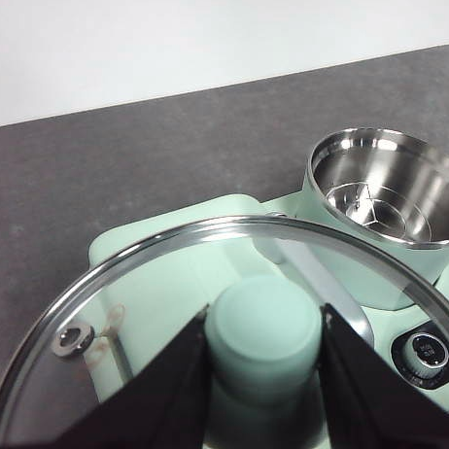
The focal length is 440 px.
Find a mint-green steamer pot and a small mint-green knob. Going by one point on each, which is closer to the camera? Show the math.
Mint-green steamer pot: at (379, 186), depth ≈ 47.2 cm
Small mint-green knob: at (262, 323), depth ≈ 10.8 cm
Comparison: 10.8 < 47.2
Answer: small mint-green knob
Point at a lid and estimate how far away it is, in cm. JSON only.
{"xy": [287, 327], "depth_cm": 10.7}
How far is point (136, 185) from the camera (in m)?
0.552
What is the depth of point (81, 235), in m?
0.488
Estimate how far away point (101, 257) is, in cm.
36.7
